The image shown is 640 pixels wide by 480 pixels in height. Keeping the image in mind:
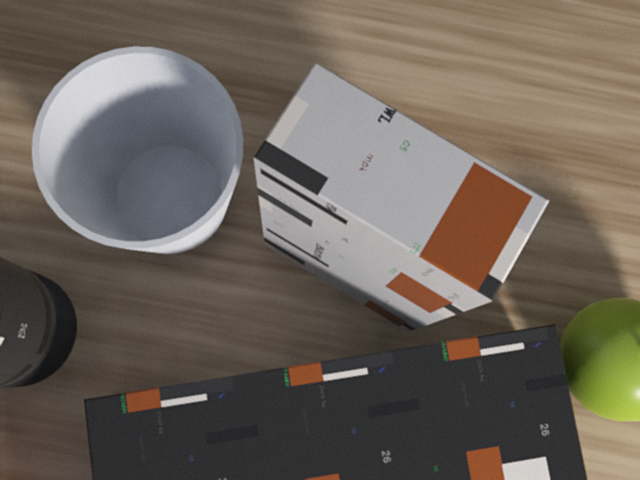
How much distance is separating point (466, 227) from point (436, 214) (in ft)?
0.035

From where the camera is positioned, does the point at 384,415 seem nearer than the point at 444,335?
Yes

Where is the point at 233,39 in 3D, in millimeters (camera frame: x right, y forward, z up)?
(-49, 454, 113)

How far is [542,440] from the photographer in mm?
361

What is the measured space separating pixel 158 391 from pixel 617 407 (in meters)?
0.215

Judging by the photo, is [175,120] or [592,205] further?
[592,205]

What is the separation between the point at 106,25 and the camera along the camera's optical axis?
1.482ft

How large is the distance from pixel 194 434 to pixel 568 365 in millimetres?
184

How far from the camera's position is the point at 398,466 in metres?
0.356

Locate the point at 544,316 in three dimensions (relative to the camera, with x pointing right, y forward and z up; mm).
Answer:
(121, 435, -41)

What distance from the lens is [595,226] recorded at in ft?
1.461

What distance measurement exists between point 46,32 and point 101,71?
0.395 ft

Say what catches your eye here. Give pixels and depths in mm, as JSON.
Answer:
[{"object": "box", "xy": [387, 205], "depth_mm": 260}]

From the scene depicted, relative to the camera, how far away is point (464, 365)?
14.37 inches

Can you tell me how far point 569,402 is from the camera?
0.364m

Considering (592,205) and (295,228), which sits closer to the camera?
(295,228)

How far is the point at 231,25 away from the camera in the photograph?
455mm

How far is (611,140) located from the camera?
454mm
